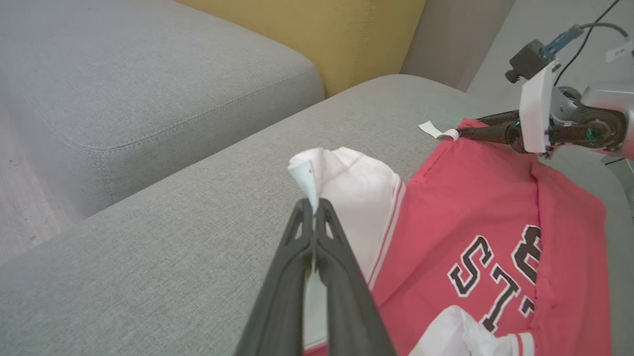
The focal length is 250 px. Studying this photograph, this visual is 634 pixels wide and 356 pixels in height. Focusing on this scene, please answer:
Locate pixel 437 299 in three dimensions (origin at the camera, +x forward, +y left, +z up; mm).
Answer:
(183, -89, -90)

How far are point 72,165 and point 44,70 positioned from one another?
23.9 cm

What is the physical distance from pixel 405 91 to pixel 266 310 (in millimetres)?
511

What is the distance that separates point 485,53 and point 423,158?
2.538 feet

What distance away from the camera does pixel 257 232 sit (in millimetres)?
223

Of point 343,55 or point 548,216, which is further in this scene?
point 343,55

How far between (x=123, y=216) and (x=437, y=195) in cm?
31.2

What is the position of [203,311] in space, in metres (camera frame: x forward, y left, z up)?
(0.171, 0.080, -0.094)

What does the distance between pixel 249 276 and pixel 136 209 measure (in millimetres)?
141

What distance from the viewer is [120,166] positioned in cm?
35.0

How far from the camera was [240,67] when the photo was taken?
515 mm

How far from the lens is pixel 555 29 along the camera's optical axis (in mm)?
741

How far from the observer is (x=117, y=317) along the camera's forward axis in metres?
0.163

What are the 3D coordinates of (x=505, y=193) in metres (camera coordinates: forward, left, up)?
(0.270, -0.203, -0.017)

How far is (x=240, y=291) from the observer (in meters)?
0.184

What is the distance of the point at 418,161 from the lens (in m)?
0.322

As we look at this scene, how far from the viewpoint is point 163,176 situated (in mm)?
388

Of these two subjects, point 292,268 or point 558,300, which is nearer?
point 292,268

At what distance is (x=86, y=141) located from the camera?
13.42 inches

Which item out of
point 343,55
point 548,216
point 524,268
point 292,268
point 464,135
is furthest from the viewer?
point 343,55

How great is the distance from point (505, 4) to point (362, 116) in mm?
696

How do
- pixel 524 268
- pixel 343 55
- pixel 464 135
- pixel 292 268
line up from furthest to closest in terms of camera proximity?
pixel 343 55 → pixel 464 135 → pixel 524 268 → pixel 292 268

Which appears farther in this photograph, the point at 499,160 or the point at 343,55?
the point at 343,55
